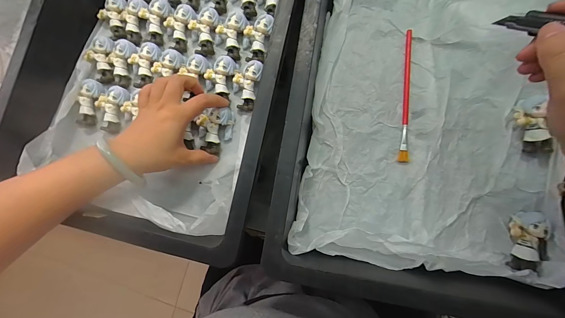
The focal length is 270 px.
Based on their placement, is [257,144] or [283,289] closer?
[257,144]

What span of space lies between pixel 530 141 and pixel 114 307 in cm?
133.9

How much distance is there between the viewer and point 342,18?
1.157 ft

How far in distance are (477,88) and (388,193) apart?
0.526 feet

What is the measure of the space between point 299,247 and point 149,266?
107.7 cm

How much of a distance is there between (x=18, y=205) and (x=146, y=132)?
119mm

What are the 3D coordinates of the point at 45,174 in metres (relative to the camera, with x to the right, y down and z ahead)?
(-0.213, 0.014, 0.246)

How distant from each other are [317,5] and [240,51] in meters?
0.133

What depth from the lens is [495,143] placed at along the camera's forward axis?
12.33 inches

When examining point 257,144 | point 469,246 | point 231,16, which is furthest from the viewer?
point 231,16

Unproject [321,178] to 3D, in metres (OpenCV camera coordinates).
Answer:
(0.047, 0.024, 0.334)

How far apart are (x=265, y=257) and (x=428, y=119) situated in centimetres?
24.6

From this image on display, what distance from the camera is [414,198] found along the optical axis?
31.7 cm

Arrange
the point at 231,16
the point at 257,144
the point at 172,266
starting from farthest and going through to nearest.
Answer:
the point at 172,266 → the point at 231,16 → the point at 257,144

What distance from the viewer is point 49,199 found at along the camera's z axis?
249 mm

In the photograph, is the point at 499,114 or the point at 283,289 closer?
the point at 499,114

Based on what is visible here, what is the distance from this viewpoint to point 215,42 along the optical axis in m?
0.375

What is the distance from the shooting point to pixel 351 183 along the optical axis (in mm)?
329

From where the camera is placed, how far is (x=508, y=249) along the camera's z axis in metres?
0.291

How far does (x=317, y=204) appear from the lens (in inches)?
13.04

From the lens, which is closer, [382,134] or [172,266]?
[382,134]

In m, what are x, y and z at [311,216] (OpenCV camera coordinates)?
(0.035, 0.069, 0.329)

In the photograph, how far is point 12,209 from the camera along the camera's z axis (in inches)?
9.07
